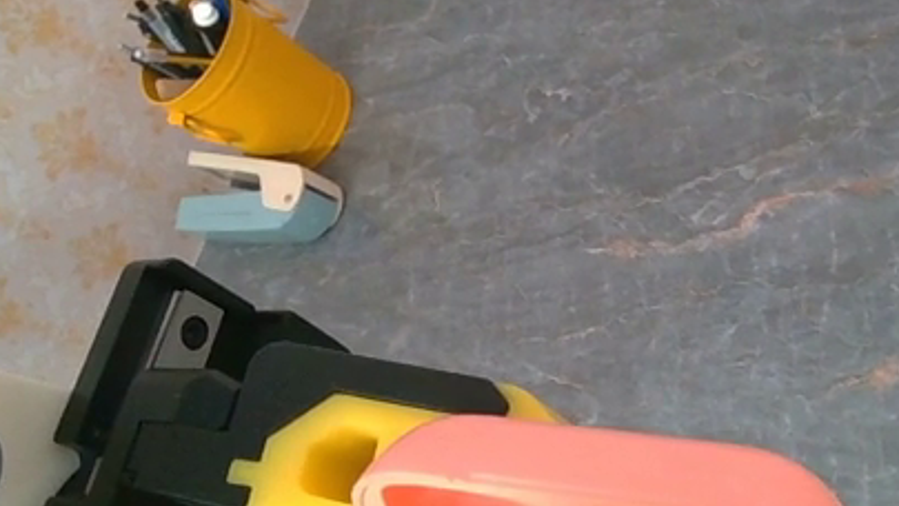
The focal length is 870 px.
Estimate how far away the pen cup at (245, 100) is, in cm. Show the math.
Actual span ≈ 9.4 cm
Endpoints: (207, 138), (301, 47)
Span in the image = √((301 − 207)² + (138 − 47)²) = 131 px
Distance = focal length × actual span ÷ span in the image = 870 × 9.4 ÷ 131 = 62.4 cm
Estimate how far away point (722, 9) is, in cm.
51.9
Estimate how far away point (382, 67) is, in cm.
65.8
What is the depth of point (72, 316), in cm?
70.9
